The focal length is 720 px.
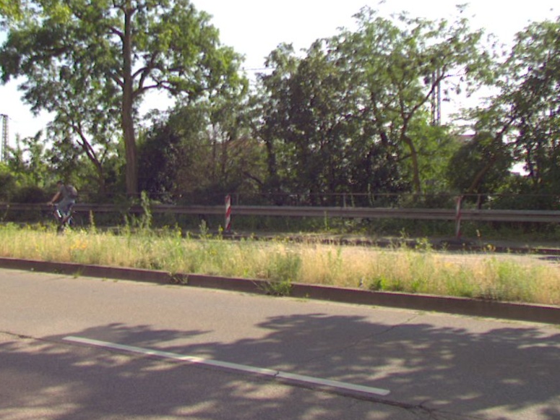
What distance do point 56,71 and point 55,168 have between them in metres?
4.73

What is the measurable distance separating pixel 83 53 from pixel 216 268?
61.2 feet

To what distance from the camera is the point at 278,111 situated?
26.5 m

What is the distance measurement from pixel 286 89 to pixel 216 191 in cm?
431

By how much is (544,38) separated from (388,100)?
6885mm

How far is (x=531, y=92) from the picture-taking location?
2271 cm

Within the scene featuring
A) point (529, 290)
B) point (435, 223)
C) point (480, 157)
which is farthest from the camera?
point (480, 157)

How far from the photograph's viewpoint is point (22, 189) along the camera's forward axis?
108 ft

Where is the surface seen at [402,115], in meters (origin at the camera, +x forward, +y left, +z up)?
(26.17, -4.22, 3.26)

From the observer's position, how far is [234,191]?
2637 centimetres

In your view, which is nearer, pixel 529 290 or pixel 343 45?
pixel 529 290

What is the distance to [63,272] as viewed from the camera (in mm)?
10752

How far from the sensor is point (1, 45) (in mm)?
26314

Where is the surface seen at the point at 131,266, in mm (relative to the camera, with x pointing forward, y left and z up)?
(10308, 2149, -802)

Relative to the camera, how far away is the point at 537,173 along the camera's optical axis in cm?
2514

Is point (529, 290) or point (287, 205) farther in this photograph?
point (287, 205)

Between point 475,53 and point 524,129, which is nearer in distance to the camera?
point 475,53

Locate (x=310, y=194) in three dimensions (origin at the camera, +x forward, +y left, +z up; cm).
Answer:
(2645, -103, 56)

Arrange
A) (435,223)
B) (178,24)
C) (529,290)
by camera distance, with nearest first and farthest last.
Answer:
1. (529,290)
2. (435,223)
3. (178,24)

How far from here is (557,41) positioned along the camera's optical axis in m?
21.7

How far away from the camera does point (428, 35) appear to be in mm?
21682

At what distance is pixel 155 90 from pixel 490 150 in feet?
42.2

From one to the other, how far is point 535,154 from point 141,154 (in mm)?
15773
